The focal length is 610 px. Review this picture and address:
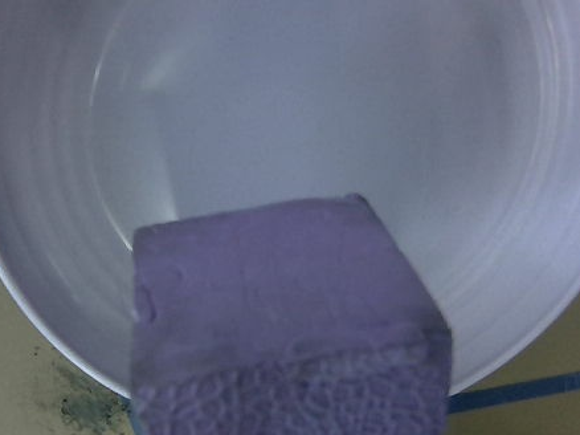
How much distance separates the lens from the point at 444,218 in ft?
0.711

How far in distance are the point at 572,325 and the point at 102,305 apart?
182 millimetres

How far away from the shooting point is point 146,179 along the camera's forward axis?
196 millimetres

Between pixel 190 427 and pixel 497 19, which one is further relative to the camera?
pixel 497 19

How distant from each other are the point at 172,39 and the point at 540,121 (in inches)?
4.67

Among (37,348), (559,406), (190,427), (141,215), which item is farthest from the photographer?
(559,406)

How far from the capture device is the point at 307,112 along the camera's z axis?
0.195m

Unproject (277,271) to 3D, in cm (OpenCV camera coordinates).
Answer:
(-0.3, 1.1, 12.0)

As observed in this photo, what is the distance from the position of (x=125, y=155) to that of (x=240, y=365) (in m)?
0.110

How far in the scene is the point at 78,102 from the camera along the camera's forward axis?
17.9cm

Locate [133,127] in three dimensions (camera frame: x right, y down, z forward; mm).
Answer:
(-49, -28, 188)

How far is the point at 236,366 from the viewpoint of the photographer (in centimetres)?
10.0

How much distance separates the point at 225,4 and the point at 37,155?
7.1 centimetres

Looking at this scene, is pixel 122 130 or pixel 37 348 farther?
pixel 37 348

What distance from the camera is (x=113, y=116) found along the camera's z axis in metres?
0.185

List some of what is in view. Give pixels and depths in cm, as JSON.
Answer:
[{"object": "purple block", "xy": [286, 391], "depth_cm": 10.3}]

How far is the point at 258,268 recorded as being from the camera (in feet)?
0.396

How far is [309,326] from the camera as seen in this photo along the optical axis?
10.8 centimetres
